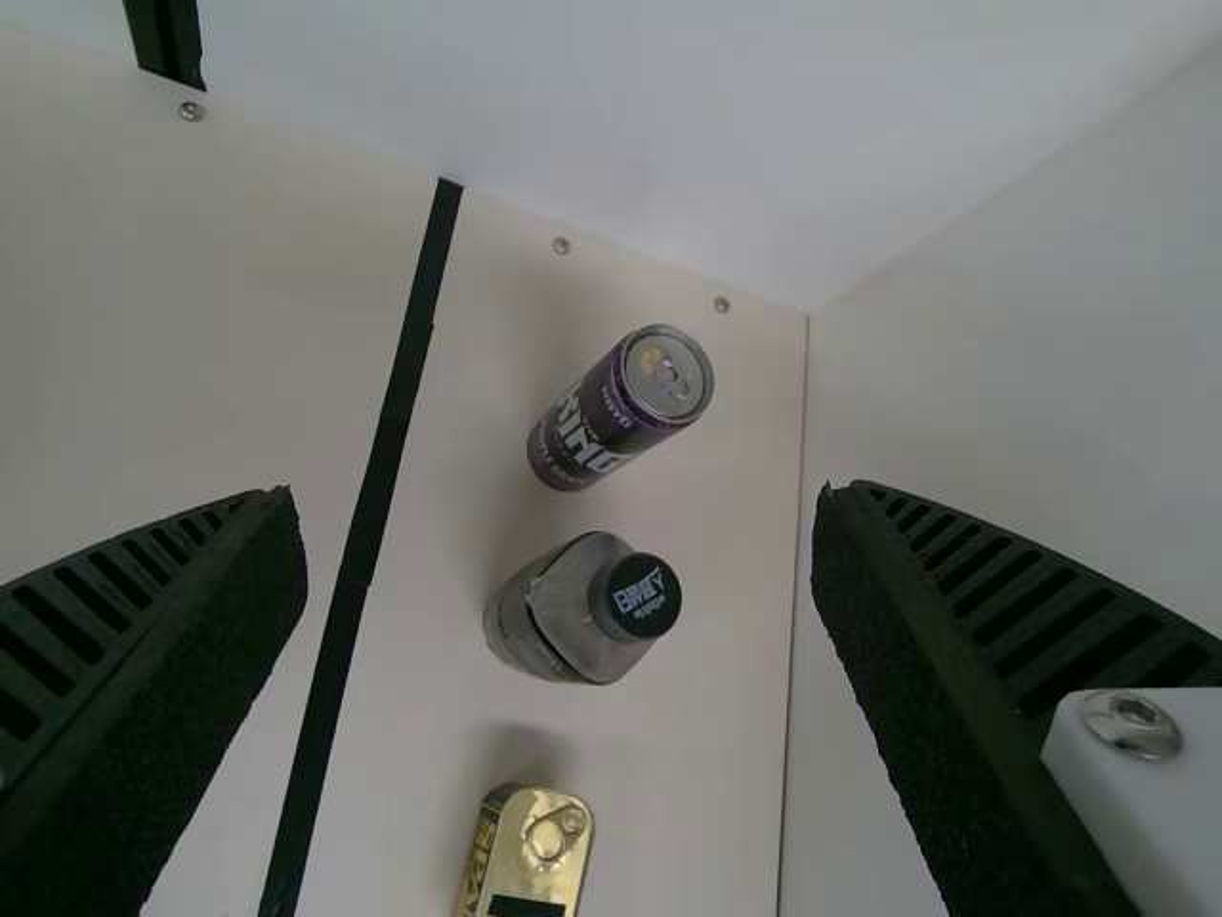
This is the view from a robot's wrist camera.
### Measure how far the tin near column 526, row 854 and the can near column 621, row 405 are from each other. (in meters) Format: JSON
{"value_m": 0.243}

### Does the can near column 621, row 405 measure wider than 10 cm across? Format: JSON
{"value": false}

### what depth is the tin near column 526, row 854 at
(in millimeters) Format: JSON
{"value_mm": 396}

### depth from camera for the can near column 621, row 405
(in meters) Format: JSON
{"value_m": 0.384}

